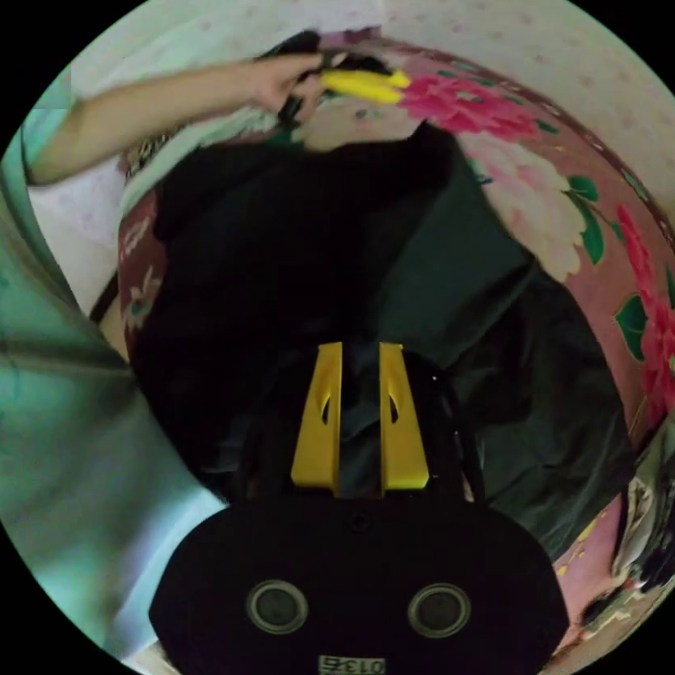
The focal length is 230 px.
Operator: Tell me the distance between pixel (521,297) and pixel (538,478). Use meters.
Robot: 0.23m
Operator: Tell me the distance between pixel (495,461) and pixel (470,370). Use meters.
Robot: 0.11m
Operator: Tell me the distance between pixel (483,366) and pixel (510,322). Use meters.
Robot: 0.07m
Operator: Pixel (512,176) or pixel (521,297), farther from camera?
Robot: Looks like pixel (512,176).
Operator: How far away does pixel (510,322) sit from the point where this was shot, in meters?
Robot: 0.22m.
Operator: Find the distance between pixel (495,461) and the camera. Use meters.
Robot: 0.19m or so.
